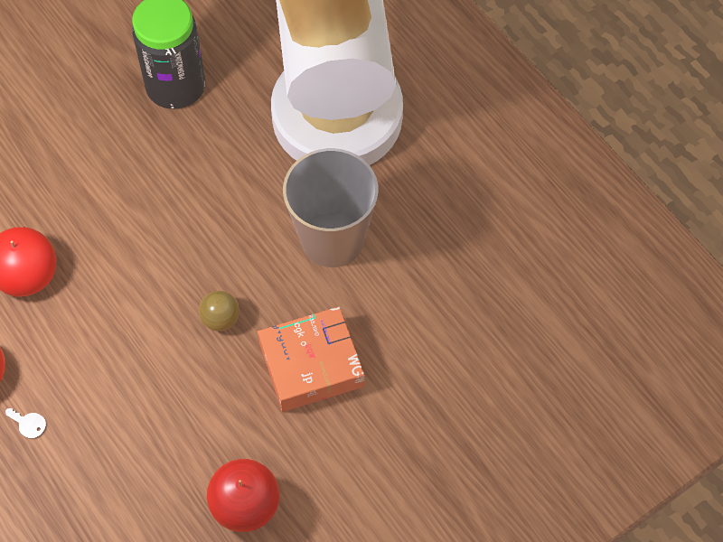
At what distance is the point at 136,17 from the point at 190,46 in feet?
0.197

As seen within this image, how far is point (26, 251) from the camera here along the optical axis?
57.46 inches

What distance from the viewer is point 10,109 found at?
5.266 feet

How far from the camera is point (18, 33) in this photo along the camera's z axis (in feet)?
5.410

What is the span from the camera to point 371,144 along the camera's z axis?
1544mm

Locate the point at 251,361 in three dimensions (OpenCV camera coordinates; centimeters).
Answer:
(-10.8, 8.9, 147.5)

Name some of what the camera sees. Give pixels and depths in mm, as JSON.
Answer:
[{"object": "box", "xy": [311, 359], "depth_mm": 1442}, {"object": "jar", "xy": [168, 52], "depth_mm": 1509}]

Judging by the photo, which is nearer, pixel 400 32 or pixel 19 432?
pixel 19 432

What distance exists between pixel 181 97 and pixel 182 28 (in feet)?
0.330

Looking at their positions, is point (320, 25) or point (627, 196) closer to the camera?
point (320, 25)

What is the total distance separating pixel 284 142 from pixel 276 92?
0.179 feet

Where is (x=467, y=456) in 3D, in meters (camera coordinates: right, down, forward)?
(0.101, 0.177, 1.431)

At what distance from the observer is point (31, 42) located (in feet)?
5.392

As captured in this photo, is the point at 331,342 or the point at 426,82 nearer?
the point at 331,342

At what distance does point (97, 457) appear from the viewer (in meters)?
1.431

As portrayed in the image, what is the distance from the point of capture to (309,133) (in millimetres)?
1551

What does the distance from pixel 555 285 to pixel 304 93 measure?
31.8cm

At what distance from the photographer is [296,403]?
1443 mm
